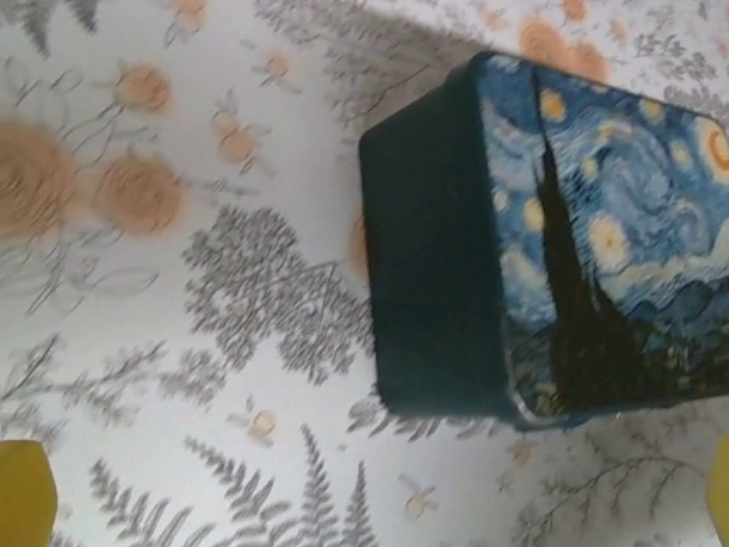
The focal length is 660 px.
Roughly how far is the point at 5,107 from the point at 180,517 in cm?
14.1

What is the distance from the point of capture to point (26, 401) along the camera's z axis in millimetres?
196

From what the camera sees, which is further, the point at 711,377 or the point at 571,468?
the point at 571,468

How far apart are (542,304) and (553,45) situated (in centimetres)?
22.3

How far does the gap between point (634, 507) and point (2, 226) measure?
0.312 metres

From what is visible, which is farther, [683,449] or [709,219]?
[683,449]

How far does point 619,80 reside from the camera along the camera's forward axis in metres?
0.413

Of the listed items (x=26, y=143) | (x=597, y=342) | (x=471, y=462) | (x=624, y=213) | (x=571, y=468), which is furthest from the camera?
(x=571, y=468)

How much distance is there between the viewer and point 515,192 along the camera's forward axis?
0.222 meters

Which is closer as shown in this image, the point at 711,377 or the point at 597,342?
the point at 597,342

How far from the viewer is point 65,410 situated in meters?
0.202

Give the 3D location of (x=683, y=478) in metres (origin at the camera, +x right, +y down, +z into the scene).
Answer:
(0.175, 0.111, 0.368)

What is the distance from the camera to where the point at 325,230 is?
26.6 centimetres

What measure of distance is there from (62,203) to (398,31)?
0.178 meters

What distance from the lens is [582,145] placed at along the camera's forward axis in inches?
9.76

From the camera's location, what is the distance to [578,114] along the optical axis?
25.0cm

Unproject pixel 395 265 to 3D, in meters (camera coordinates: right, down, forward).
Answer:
(0.012, -0.003, 0.257)

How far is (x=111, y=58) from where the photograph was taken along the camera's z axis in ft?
0.748

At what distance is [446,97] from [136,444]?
15.5cm

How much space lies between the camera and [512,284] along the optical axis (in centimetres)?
21.3

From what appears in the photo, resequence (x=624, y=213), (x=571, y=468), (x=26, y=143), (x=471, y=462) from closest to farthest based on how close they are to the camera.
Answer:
(x=26, y=143)
(x=624, y=213)
(x=471, y=462)
(x=571, y=468)

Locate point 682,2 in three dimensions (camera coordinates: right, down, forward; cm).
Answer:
(24.3, -20.7, 48.6)
